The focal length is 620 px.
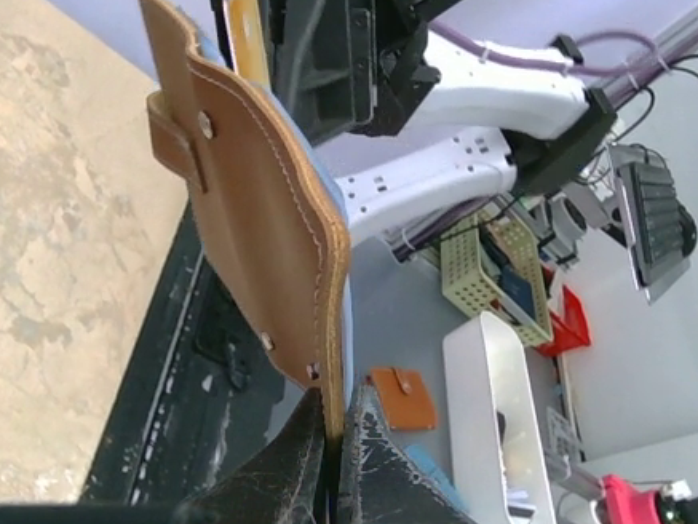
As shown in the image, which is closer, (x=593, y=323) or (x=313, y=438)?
(x=313, y=438)

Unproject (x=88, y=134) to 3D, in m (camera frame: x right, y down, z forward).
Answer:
(-0.273, -0.133, 0.672)

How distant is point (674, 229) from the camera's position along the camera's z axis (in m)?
0.901

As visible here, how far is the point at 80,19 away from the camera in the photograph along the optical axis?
79.3 cm

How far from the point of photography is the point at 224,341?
2.084 feet

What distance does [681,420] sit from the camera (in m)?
2.568

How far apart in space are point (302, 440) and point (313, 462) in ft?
0.033

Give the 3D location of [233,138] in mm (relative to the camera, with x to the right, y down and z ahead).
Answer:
(-24, -26, 135)

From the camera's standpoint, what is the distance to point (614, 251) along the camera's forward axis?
337.7 centimetres

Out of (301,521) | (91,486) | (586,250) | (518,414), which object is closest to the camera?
(301,521)

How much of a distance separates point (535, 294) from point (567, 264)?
472 mm

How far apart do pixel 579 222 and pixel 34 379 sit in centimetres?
132.6

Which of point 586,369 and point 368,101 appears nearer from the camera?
point 368,101

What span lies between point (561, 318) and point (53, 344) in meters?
3.000

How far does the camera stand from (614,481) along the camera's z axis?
1.008 m

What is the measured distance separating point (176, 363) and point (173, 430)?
6.7 centimetres

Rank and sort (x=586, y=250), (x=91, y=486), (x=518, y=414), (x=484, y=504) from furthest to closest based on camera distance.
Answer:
(x=586, y=250) > (x=518, y=414) > (x=484, y=504) > (x=91, y=486)

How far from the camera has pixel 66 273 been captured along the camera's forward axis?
0.561 metres

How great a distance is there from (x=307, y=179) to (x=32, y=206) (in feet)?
1.750

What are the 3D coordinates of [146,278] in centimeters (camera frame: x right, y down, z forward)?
(-20.0, 1.7, 62.2)

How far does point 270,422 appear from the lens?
624 millimetres

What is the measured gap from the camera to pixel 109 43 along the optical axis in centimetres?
81.0

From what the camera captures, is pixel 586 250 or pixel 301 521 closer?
pixel 301 521
